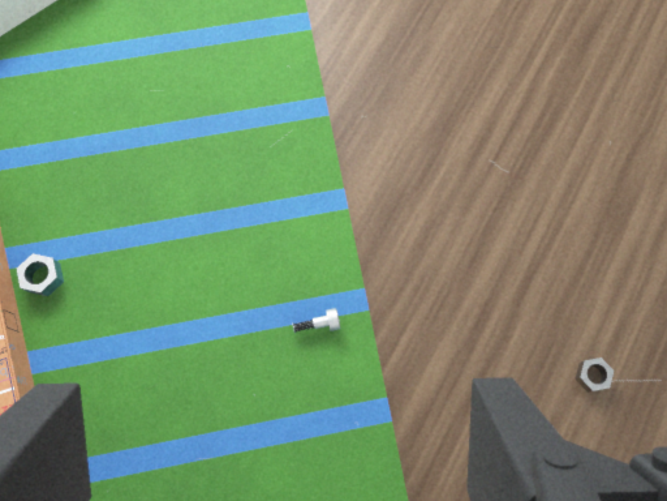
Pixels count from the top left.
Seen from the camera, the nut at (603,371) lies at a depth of 0.350 m.
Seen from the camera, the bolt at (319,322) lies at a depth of 0.354 m.
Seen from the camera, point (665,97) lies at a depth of 0.403 m.
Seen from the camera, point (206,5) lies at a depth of 0.422 m.
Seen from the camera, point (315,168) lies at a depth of 0.389 m.
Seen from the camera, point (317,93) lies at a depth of 0.403 m.
